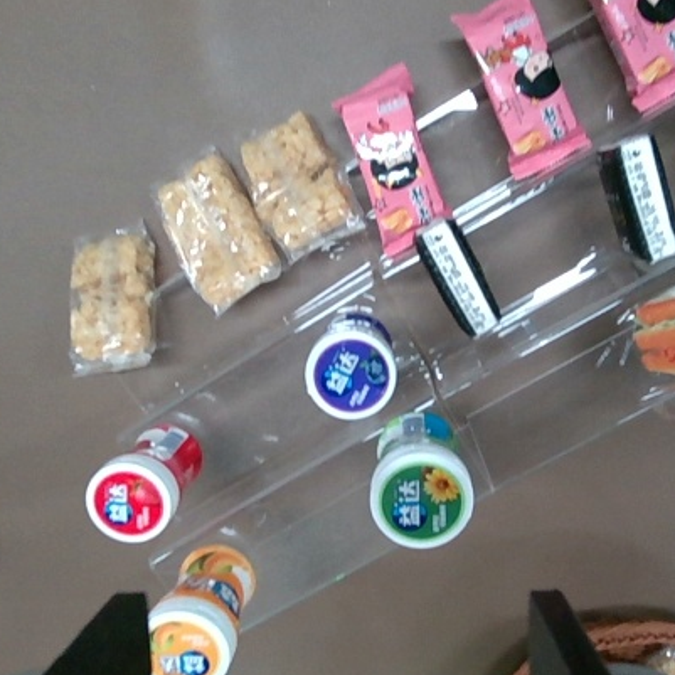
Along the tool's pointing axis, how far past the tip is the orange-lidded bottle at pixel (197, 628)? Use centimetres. 19.2 centimetres
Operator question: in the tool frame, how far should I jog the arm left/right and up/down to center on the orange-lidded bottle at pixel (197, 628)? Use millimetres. left: 97 millimetres; down: 114 millimetres
